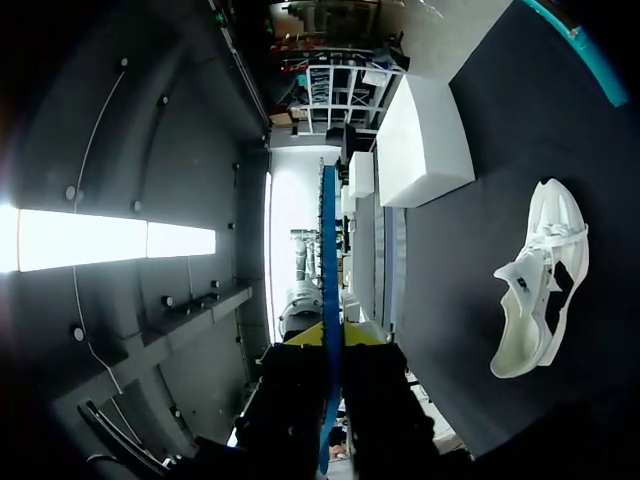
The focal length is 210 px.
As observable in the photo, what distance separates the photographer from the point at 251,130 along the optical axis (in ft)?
13.477

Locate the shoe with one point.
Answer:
(536, 290)

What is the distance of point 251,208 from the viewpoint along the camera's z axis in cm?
458.5

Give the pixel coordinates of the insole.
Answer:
(328, 240)

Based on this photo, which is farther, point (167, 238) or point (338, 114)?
point (338, 114)

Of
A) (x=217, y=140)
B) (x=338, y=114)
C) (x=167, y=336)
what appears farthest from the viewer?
(x=338, y=114)

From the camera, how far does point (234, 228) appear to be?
4577 millimetres

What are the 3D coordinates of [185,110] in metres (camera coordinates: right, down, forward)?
(-2.303, -2.091, 2.103)

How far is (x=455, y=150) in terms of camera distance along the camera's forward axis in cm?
38.7

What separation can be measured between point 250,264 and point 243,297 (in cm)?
80.2

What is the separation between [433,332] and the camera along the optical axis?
596mm

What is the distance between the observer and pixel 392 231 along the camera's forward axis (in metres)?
1.113

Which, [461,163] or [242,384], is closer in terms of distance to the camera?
[461,163]

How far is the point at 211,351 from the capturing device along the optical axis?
10.270 ft

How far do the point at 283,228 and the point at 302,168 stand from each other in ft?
4.850

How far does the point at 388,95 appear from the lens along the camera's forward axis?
2920 millimetres

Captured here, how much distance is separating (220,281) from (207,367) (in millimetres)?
1844

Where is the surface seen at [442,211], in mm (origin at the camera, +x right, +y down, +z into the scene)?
(321, -103, 564)

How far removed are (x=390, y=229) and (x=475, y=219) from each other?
29.34 inches
